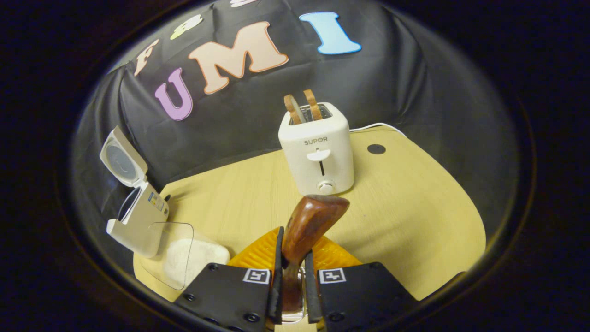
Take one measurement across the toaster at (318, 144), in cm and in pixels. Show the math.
Physical size ≈ 11.6 cm
Edge pixels: (283, 149), (350, 140)
Size in the image = √((350 − 283)² + (149 − 140)²) = 68 px
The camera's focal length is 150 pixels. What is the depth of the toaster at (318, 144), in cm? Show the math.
Distance from the camera = focal length × physical size / size in the image = 150 × 11.6 / 68 = 25.6 cm
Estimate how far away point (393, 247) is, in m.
0.169
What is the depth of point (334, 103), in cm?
49.3
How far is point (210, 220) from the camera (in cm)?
33.8
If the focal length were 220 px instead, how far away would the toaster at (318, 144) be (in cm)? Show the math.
Distance from the camera = focal length × physical size / size in the image = 220 × 11.6 / 68 = 37.5 cm
